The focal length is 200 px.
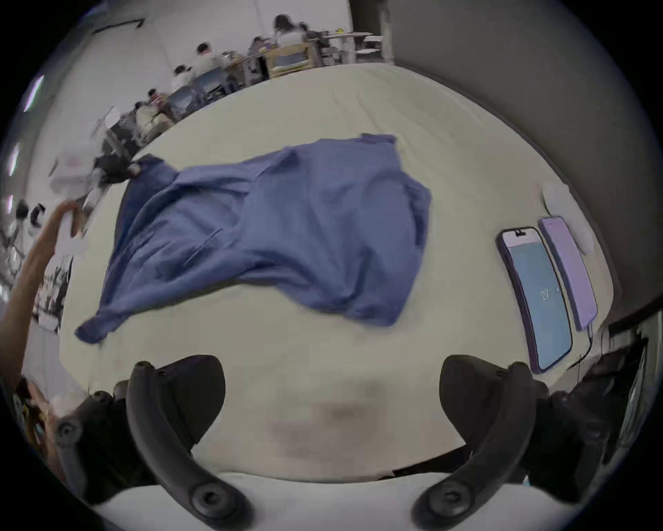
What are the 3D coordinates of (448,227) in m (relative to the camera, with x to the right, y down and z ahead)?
(0.121, -0.039, 0.178)

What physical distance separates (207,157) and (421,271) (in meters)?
0.43

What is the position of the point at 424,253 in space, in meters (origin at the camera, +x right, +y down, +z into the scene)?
(0.088, -0.012, 0.172)

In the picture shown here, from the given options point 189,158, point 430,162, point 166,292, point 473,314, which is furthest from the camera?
point 189,158

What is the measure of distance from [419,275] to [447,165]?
173 millimetres

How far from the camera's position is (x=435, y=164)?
8.62 inches

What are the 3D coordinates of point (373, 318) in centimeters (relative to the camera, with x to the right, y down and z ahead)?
(3.5, 4.4, 15.8)

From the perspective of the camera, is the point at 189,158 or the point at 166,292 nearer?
the point at 166,292

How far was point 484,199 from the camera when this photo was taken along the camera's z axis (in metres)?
0.19

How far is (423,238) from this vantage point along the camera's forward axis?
17.7 cm

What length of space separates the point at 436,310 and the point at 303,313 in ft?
0.38

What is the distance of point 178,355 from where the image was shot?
0.15 m

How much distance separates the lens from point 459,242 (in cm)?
16.9

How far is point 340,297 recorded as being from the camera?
159 millimetres

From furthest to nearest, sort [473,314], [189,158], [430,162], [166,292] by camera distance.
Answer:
1. [189,158]
2. [430,162]
3. [166,292]
4. [473,314]

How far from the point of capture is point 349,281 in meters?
0.16

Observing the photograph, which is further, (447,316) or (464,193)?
(464,193)

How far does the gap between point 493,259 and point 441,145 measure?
195 millimetres

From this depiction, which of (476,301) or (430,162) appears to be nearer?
(476,301)

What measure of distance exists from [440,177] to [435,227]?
0.08 m

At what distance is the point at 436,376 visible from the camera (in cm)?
13.1

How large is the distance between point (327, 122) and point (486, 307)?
1.174 feet

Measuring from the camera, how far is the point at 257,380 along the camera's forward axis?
0.15 m
